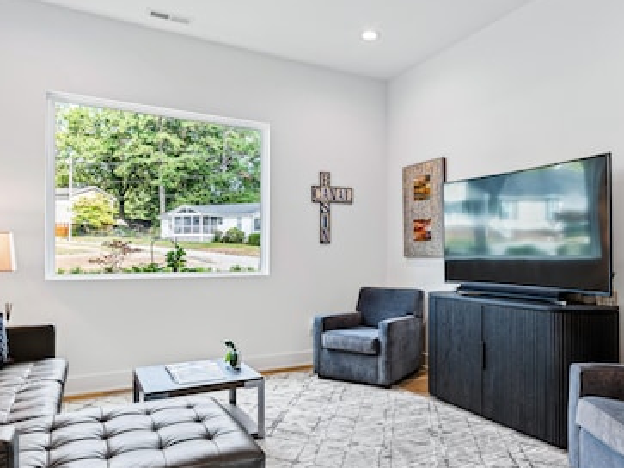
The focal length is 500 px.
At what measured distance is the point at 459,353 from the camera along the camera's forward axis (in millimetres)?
3461

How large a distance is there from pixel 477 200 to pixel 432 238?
1036 mm

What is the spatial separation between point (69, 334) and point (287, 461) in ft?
7.57

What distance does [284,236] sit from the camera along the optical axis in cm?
494

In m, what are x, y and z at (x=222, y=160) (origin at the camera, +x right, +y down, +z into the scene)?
(-0.81, -0.68, 4.84)

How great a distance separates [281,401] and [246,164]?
230cm

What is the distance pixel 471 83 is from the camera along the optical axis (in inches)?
166

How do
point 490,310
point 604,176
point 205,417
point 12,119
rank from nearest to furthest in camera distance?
point 205,417 → point 604,176 → point 490,310 → point 12,119

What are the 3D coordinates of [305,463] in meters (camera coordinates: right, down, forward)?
(-0.02, 1.23, 2.63)

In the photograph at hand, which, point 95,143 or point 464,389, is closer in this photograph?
point 464,389

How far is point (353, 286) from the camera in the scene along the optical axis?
520 centimetres

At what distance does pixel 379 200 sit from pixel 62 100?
2990mm

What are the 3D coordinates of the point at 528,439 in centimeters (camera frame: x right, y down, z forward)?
(131, 124, 282)

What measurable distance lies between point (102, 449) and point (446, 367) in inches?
98.4

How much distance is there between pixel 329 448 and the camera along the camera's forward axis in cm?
283

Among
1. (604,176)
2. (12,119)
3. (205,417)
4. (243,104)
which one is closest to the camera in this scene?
(205,417)

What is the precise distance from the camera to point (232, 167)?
4.87m

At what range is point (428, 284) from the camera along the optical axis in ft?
15.2

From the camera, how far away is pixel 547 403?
272cm

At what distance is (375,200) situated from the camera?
533 centimetres

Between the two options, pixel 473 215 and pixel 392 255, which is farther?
pixel 392 255

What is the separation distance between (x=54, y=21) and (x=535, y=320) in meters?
4.16
